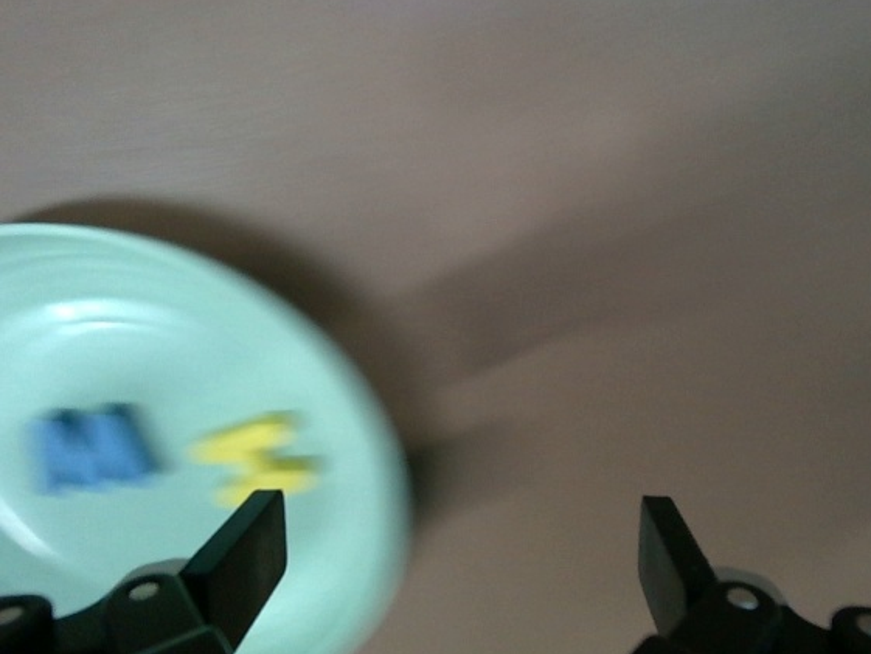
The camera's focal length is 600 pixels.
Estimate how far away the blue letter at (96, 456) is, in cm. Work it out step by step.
True span ≈ 2.8 cm
Opposite edges: (89, 412), (101, 488)
Apparent span = √((101 − 89)² + (488 − 412)²) = 77 px
Distance from the camera = focal length × true span / apparent span = 600 × 2.8 / 77 = 21.8 cm
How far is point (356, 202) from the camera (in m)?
0.199
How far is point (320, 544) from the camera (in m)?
0.230
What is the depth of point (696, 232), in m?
0.210
